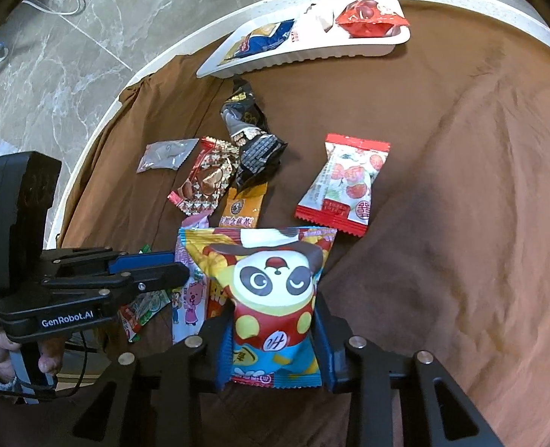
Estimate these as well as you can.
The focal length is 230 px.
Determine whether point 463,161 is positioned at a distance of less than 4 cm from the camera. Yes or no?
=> no
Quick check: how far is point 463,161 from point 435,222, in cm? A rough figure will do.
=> 5 cm or so.
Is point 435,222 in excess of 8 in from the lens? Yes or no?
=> no
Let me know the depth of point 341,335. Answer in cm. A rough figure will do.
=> Estimated at 8 cm.
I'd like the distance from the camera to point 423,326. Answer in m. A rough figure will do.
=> It's roughly 0.09 m from the lens.
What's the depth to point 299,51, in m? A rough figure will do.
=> Depth: 0.19 m.
